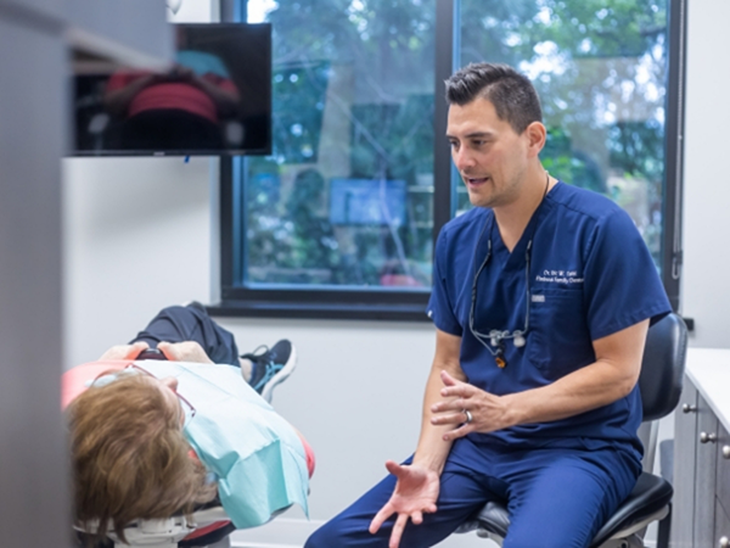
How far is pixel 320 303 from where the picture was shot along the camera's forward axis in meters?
2.72

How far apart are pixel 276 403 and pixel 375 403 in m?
0.33

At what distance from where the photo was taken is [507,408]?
146 centimetres

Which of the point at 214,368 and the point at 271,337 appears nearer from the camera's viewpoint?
the point at 214,368

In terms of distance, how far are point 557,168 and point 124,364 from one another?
1632 mm

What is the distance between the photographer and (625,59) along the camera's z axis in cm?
255

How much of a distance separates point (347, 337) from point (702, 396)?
119 centimetres

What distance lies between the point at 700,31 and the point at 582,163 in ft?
1.68

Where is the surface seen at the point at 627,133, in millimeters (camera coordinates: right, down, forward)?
(830, -445, 2564)

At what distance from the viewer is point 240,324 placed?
264 centimetres

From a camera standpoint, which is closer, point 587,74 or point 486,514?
point 486,514

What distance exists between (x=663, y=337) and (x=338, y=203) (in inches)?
53.6

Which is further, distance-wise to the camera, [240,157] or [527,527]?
[240,157]

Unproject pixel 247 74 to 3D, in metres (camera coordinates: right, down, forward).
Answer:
(-0.36, -0.61, 2.48)

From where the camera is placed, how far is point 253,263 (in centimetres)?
282

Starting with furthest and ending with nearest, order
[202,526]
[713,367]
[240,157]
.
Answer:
[240,157]
[713,367]
[202,526]

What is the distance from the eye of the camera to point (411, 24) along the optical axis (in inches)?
105

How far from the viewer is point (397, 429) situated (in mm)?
2572

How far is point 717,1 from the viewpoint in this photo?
231cm

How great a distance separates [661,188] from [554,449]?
1347 millimetres

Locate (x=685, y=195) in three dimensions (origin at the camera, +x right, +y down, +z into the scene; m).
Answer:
(0.94, -0.23, 2.37)

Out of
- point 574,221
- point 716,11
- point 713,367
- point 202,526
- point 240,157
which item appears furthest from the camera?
point 240,157

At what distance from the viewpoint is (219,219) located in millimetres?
2715
